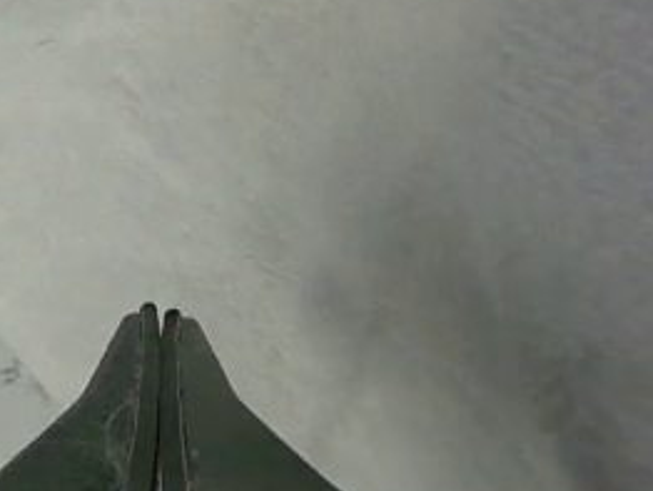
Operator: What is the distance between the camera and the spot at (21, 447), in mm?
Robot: 295 millimetres, roughly.
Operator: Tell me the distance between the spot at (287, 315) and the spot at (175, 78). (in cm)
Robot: Roughly 5.3 centimetres.
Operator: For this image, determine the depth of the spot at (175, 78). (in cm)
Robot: About 19.4 centimetres.
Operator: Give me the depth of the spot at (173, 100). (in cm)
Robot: About 19.7 centimetres from the camera.
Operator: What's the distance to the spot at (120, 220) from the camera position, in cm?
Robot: The camera is 22.1 centimetres from the spot at (120, 220).
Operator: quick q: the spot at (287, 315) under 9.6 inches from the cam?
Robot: Yes
